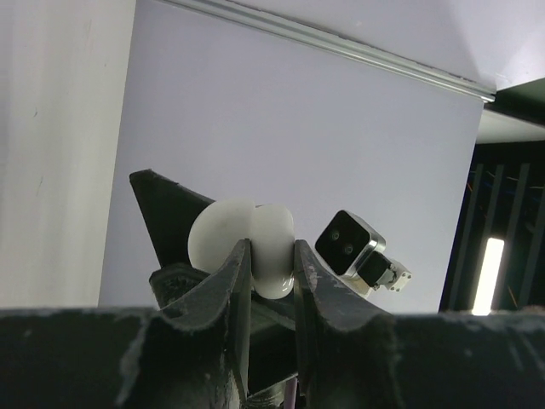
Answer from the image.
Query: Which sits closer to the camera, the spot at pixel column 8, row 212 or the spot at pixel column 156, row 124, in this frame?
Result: The spot at pixel column 8, row 212 is closer to the camera.
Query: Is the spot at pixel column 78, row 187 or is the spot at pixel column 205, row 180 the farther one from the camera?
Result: The spot at pixel column 205, row 180, it's more distant.
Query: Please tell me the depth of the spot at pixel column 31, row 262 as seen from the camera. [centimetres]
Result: About 26.7 cm.
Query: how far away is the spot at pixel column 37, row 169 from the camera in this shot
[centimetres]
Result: Somewhere near 25.4 cm.
